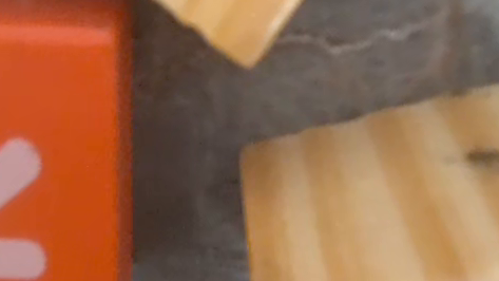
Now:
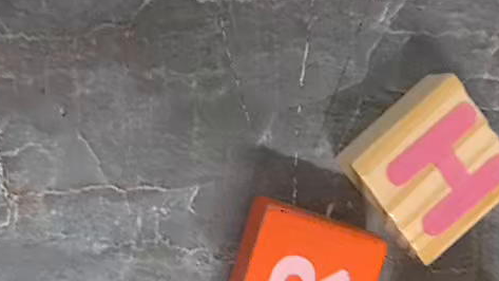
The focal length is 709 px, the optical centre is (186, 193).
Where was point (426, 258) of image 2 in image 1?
[244, 45]
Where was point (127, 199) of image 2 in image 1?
out of view
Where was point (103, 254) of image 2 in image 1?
out of view
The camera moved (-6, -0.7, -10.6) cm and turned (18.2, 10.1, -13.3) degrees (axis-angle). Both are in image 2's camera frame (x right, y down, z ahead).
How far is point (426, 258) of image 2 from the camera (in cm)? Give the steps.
Match in image 1: (244, 45)
Lens distortion: small, but non-square pixels can throw off triangulation
Depth by eye ≈ 16.3 cm
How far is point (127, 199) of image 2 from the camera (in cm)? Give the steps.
Match in image 1: out of view, so can't triangulate
Depth by eye ≈ 16.9 cm
